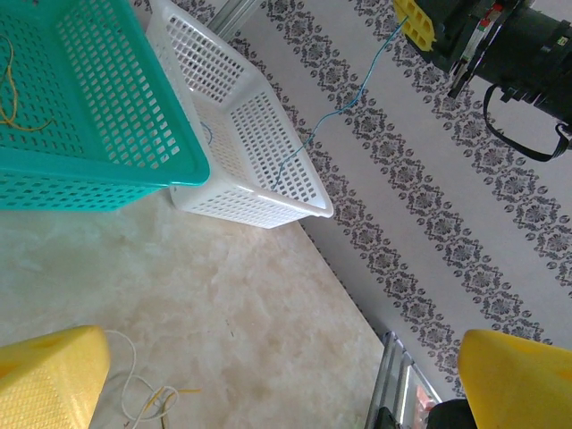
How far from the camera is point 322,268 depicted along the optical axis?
0.65 metres

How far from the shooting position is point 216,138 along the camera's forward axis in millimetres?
605

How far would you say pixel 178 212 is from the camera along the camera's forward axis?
433mm

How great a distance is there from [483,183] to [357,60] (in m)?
0.32

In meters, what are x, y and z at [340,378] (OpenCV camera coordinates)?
(0.086, 0.228, 0.496)

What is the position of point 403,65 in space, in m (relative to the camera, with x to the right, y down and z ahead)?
(0.223, -0.274, 0.630)

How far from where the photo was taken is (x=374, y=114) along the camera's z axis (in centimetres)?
66.6

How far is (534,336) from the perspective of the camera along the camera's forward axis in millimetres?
626

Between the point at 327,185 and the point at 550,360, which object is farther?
the point at 327,185

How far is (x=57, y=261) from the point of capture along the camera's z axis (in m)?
0.28

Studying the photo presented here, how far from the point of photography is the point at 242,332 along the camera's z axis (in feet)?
1.31

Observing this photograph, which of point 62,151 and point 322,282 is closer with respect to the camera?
point 62,151

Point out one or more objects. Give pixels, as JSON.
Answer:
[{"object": "curly blue cable", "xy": [348, 105]}]

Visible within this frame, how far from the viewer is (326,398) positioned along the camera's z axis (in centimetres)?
44.6

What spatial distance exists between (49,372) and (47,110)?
372mm

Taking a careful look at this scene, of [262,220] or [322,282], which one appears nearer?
[262,220]

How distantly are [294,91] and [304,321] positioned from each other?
461 millimetres

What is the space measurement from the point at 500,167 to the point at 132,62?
58.8 centimetres
